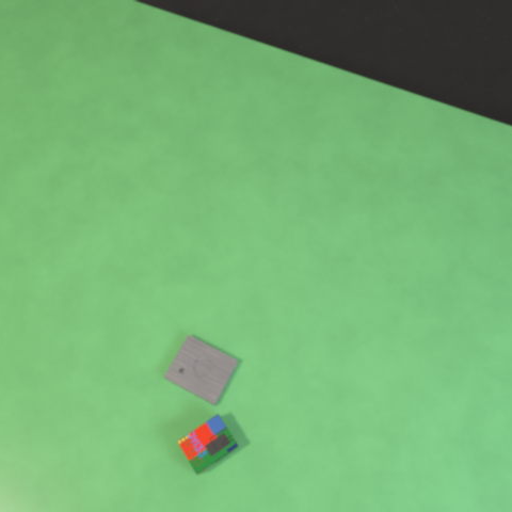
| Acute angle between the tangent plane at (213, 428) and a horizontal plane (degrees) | 0° |
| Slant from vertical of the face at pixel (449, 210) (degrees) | 90° |
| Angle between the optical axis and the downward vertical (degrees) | 23° |
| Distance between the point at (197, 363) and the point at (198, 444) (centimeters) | 12 centimeters |
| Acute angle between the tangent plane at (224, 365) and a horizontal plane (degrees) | 0° |
